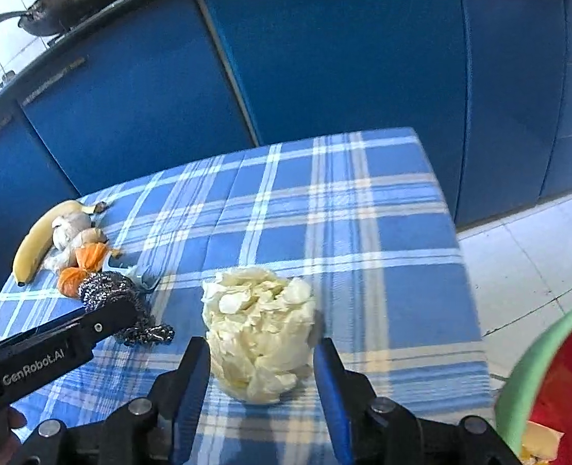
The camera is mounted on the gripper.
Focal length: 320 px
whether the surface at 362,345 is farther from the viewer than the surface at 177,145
No
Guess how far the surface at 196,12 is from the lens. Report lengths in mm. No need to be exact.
Maybe 395 mm.
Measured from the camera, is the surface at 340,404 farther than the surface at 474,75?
No
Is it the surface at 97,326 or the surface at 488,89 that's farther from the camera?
The surface at 488,89, by depth.
